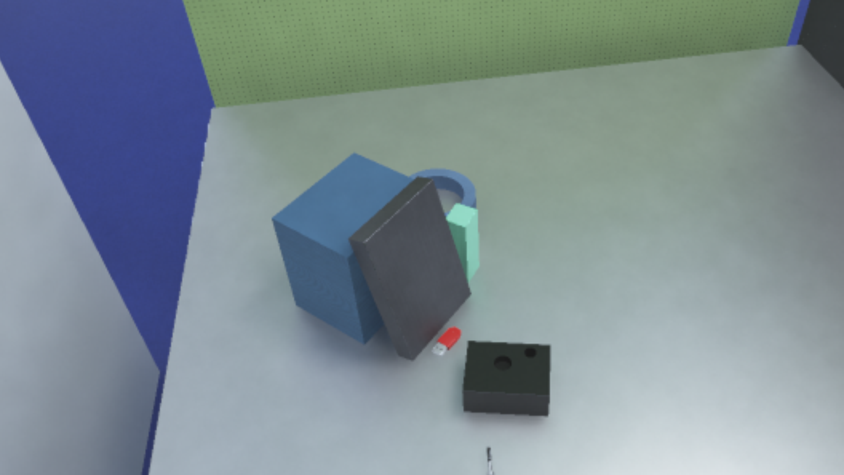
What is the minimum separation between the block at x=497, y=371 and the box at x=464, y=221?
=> 11cm
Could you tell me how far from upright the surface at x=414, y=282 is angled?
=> 16°
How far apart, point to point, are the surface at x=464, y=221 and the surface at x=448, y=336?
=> 13cm
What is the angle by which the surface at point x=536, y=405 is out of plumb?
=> 0°
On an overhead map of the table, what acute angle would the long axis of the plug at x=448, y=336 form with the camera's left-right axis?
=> 51°
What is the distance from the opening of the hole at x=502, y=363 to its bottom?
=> 1cm
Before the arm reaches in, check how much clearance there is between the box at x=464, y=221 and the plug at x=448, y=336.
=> 7cm
